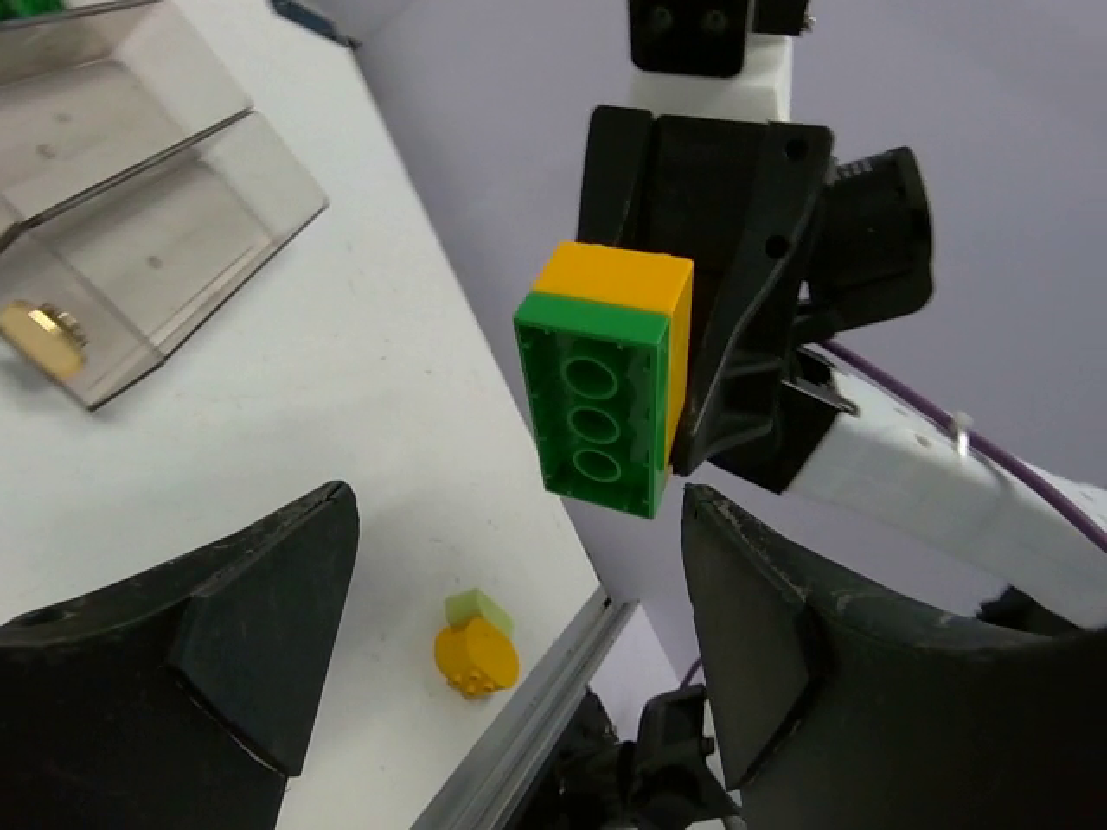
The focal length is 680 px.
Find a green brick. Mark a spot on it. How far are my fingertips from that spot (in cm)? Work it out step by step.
Where the fingertips would meet: pixel (516, 497), depth ≈ 14.9 cm
Green brick: pixel (594, 358), depth ≈ 14.3 cm
Ahead = object depth - fingertip depth = 14.3 - 14.9 = -0.6 cm
Right of the fingertips ≈ 1.7 cm
Down from the fingertips ≈ -3.0 cm
Straight-line distance = √(ahead² + right² + down²) = √((-0.6)² + 1.7² + (-3.0)²) = 3.5 cm
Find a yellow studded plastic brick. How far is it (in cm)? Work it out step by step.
Location: (474, 656)
Edge pixels: (441, 671), (513, 645)
Size in the image = √((513 - 441)² + (671 - 645)²) = 77 px
Real size ≈ 5.7 cm
Depth = focal length × real size / size in the image = 680 × 5.7 / 77 = 50.3 cm
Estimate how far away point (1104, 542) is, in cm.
32.2
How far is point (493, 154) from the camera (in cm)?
77.3
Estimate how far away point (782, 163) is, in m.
0.21
